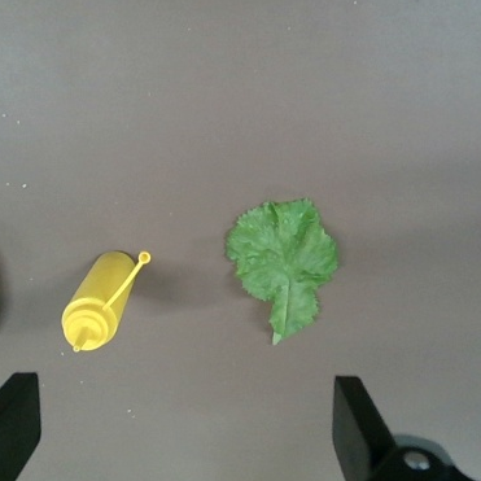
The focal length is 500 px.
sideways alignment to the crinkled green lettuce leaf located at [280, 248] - 7.6 centimetres right
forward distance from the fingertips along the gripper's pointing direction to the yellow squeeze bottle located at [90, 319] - 25.2 centimetres
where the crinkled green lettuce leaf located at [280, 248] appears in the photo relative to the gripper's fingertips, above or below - above
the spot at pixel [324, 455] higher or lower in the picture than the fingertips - lower
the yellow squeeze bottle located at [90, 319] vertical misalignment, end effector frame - 6.6 centimetres down
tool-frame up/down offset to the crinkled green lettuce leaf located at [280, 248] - 3.5 centimetres down
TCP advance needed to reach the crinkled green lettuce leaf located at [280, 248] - 39.2 centimetres
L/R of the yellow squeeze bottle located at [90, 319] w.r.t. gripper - left
